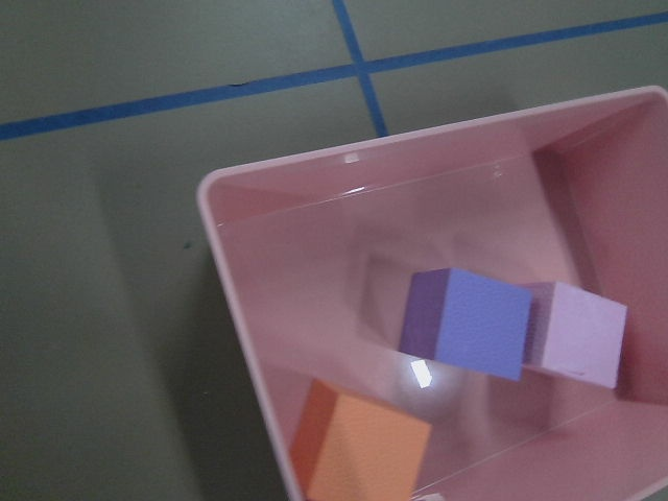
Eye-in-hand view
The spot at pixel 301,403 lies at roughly 336 millimeters from the camera.
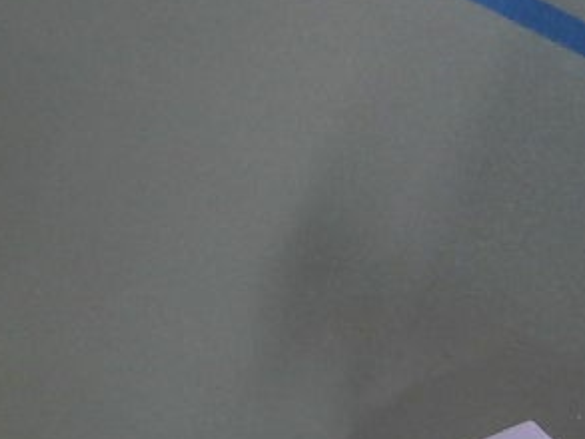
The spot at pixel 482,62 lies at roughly 273 millimeters from the camera.
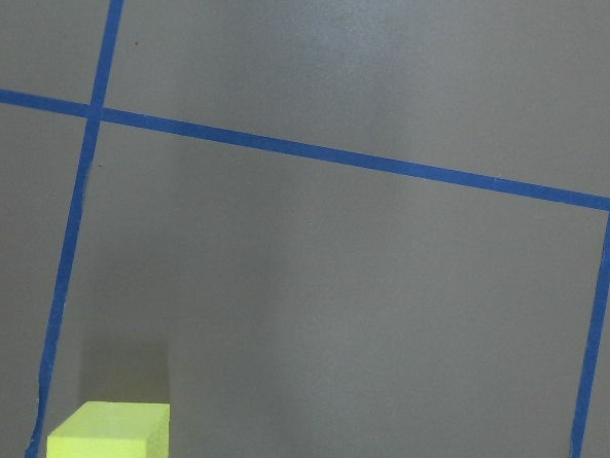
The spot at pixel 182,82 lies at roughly 351 millimeters from the camera.
